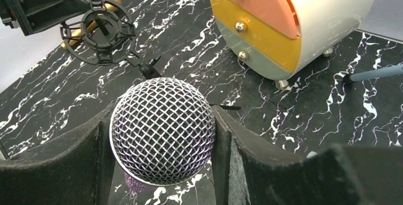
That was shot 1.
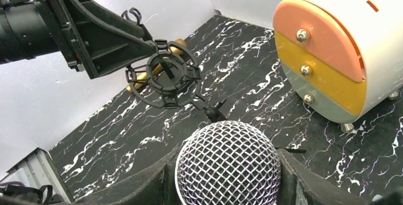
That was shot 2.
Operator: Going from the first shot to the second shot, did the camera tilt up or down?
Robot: up
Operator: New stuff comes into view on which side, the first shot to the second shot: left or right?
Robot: left
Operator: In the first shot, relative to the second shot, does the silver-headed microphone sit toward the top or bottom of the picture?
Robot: top
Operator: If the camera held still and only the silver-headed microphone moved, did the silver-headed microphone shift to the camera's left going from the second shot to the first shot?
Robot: yes
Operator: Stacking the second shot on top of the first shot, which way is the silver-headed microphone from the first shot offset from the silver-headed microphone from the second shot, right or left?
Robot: left
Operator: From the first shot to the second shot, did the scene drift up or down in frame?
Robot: down
